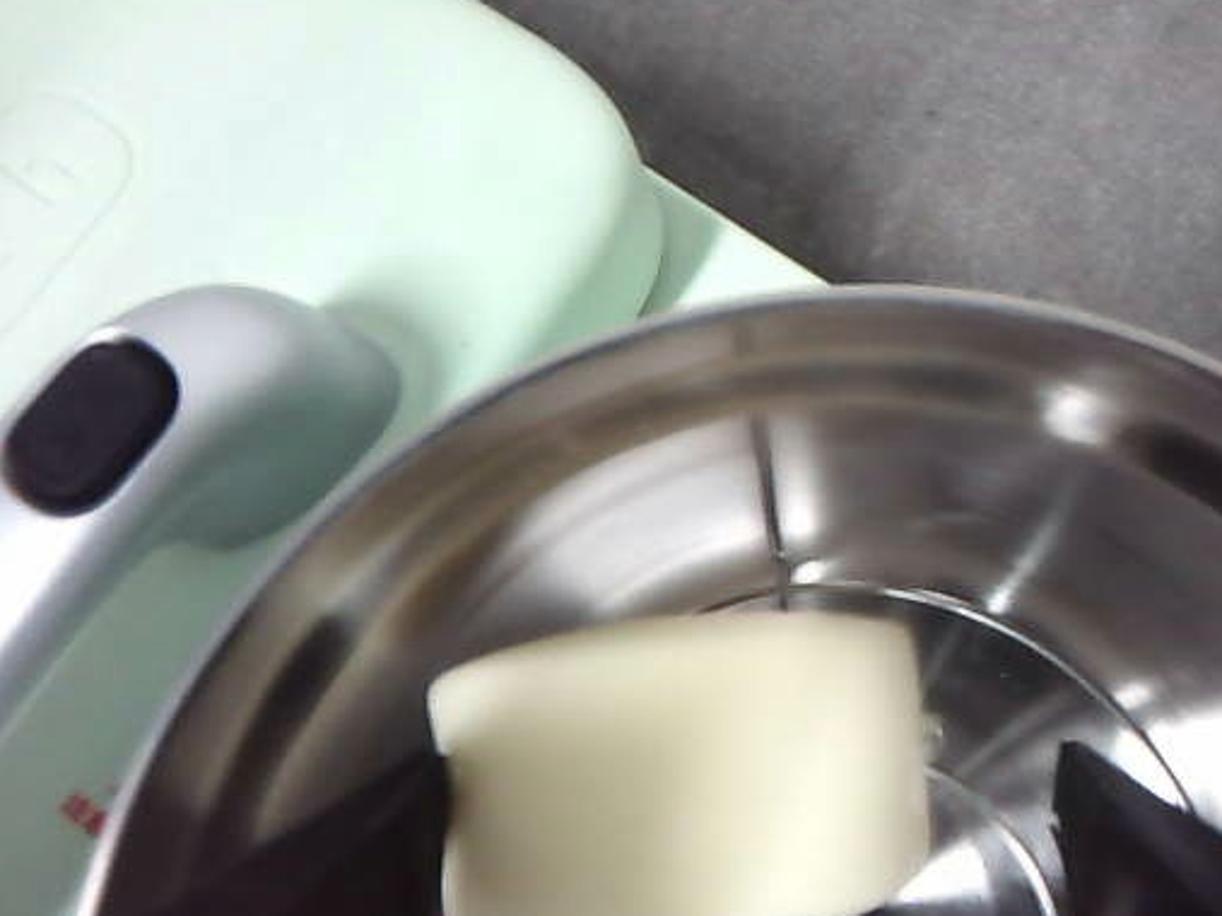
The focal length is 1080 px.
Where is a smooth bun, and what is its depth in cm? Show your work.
Location: (685, 818)
Edge pixels: (448, 810), (926, 767)
Apparent size = sqrt((926 - 448)**2 + (810 - 767)**2) = 480 px
Actual size ~ 5.5 cm
Distance = focal length * actual size / apparent size = 1080 * 5.5 / 480 = 12.4 cm
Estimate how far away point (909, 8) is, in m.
0.285
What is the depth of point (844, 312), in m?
0.111
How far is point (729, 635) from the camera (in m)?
0.120
